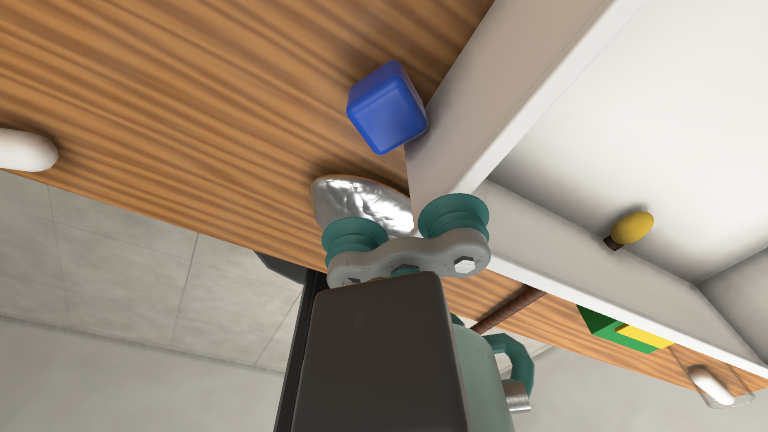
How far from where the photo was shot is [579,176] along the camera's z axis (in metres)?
0.326

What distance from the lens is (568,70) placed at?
141 millimetres

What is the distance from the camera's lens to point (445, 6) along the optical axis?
0.235m

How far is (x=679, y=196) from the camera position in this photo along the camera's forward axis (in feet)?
1.134

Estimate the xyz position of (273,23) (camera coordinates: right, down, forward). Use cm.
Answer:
(-8.2, -14.3, 24.0)

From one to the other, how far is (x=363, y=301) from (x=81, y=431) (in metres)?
2.525

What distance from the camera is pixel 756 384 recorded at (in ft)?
2.338

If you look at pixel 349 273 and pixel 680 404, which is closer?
pixel 349 273

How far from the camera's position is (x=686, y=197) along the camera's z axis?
0.347m

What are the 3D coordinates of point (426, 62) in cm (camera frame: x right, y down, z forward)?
(3.4, -12.4, 26.0)

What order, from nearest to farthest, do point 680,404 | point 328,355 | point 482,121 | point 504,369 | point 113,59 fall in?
point 328,355, point 482,121, point 113,59, point 680,404, point 504,369

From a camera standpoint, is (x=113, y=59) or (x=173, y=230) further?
(x=173, y=230)

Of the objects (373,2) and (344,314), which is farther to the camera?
(373,2)

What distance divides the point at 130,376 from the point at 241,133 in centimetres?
239.2

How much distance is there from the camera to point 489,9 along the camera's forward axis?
0.234 m

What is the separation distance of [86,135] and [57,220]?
5.087ft

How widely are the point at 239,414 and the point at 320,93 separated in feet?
8.001

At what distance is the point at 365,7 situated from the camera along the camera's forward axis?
0.770 ft

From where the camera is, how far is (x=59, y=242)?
4.791 ft

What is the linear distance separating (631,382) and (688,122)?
2.014 metres

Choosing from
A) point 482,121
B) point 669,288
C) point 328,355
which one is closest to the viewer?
point 328,355

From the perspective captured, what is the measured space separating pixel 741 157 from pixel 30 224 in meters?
2.152

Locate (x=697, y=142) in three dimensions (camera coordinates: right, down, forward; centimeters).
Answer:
(29.4, -6.9, 30.3)
